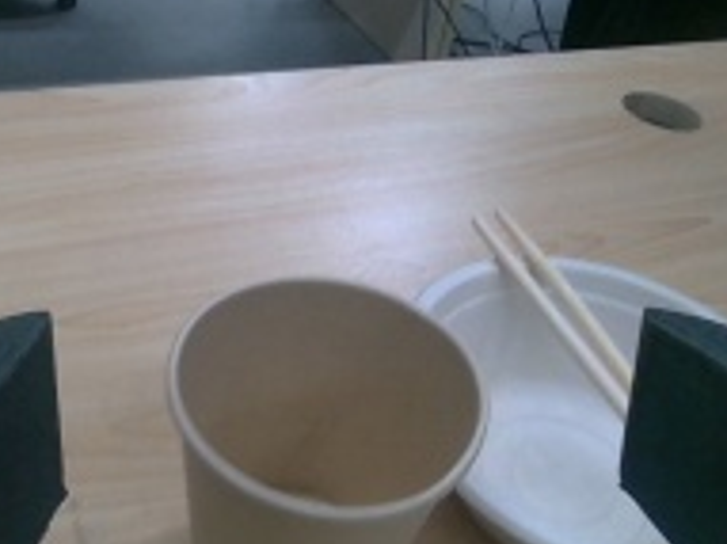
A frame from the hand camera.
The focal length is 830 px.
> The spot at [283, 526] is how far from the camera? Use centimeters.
16.7 cm
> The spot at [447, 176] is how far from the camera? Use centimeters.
44.1 cm
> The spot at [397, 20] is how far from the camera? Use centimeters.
193.5 cm
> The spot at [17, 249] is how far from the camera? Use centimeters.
33.1 cm
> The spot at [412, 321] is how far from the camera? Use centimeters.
21.5 cm
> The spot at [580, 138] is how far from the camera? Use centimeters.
50.2 cm
